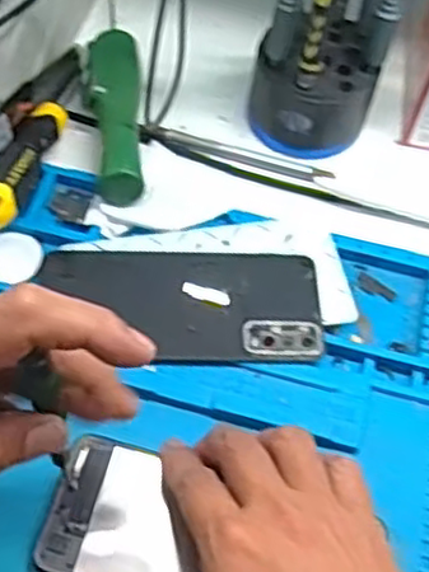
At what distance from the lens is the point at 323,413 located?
43.9 centimetres

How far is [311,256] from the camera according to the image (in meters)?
0.490

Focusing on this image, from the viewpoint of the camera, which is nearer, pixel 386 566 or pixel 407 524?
pixel 386 566

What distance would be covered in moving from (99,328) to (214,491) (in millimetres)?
105

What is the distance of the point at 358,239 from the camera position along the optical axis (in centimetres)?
50.5

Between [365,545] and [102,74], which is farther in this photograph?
[102,74]

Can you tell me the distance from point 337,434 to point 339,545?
11.1cm

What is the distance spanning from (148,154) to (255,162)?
0.070 m

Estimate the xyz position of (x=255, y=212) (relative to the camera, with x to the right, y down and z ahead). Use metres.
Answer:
(0.025, -0.045, 0.511)

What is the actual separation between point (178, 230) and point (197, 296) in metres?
0.052

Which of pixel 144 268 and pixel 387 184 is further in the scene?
pixel 387 184

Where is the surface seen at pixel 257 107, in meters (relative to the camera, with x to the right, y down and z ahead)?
(0.028, -0.116, 0.545)

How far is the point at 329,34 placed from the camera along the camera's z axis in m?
0.538

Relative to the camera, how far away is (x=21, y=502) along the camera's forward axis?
399 millimetres

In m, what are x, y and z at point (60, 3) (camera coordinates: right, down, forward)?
(-0.100, -0.184, 0.537)

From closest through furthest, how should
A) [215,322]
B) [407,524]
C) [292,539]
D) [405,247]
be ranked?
1. [292,539]
2. [407,524]
3. [215,322]
4. [405,247]

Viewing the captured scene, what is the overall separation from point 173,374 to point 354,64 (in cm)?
23.4

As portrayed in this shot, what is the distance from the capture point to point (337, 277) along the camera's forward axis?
48.4cm

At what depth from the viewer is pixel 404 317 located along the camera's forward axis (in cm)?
48.2

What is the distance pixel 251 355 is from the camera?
1.482 feet

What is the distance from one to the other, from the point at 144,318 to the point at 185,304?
26 mm

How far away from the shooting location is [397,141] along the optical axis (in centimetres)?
57.0

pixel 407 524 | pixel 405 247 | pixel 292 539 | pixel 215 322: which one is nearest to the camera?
pixel 292 539
